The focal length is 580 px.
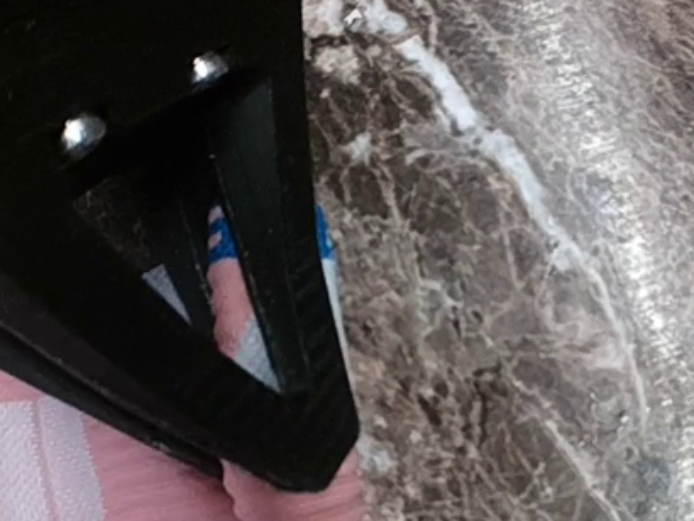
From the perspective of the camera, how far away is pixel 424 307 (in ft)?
0.364

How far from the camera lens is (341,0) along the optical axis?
121 mm

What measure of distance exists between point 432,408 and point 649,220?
0.057 meters

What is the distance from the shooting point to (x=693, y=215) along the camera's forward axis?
10.2 centimetres

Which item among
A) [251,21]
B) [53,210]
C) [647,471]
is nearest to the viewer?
[53,210]

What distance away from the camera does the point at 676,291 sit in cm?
10.1

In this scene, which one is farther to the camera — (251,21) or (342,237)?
(342,237)

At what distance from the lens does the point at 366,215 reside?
0.377 feet

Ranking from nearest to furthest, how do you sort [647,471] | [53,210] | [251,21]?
1. [53,210]
2. [251,21]
3. [647,471]

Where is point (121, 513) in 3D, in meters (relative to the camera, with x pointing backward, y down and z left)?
(-0.107, 0.052, 0.048)

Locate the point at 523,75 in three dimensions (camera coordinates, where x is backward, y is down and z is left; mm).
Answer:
(-112, -39, -36)

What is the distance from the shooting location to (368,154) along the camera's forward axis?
0.382 feet

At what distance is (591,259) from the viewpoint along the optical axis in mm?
106

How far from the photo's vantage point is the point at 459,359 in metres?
0.108

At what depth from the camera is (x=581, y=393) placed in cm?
10.3

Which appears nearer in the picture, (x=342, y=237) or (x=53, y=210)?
(x=53, y=210)

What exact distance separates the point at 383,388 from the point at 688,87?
90mm

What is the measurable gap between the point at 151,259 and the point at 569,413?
8.7 cm

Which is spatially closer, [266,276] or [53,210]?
[53,210]

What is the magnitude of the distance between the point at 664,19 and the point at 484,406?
0.092m

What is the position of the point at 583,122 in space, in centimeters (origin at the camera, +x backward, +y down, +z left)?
(-10.9, -2.9, -4.7)
